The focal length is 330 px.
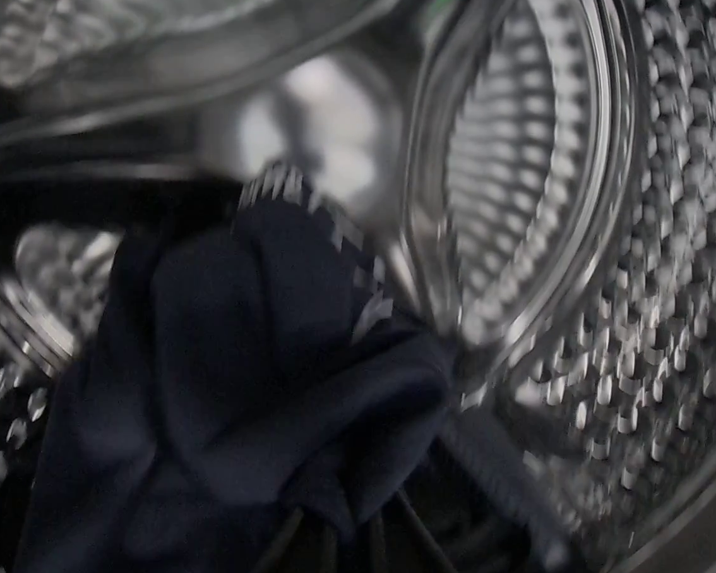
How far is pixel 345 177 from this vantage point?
0.164m

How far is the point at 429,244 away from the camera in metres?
0.194

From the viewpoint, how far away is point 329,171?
6.35 inches

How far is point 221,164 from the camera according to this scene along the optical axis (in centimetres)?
15.2

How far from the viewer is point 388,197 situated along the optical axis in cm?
17.2

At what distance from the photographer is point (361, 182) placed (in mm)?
167
